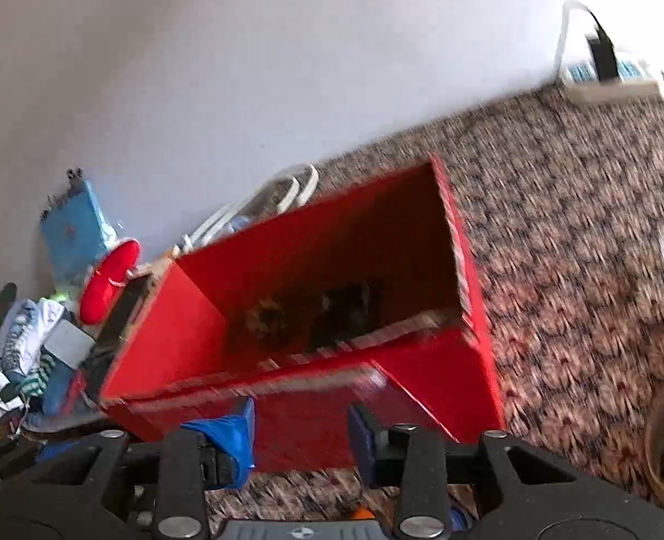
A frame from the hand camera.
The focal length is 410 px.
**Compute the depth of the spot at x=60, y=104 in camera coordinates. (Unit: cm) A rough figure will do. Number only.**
71

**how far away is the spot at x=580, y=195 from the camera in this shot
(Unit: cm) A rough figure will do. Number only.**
39

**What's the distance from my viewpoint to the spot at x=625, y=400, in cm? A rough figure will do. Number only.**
23

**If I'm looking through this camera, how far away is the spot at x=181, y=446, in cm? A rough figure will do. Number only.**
8

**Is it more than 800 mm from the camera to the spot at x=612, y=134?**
No.

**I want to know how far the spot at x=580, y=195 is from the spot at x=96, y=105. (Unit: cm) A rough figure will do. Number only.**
86

